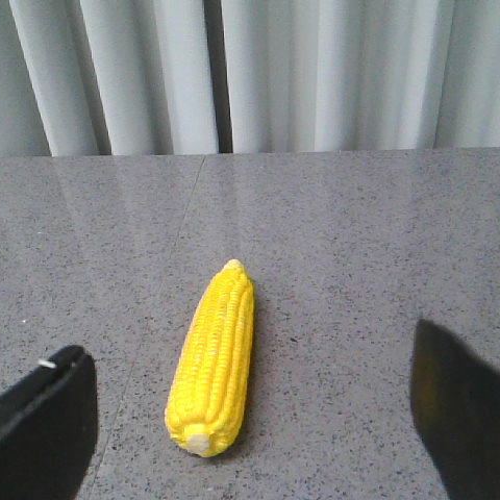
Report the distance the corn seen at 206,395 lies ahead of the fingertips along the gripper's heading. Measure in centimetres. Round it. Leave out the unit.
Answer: 16
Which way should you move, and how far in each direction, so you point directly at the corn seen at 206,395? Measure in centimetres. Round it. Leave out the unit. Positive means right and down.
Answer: -3, 13
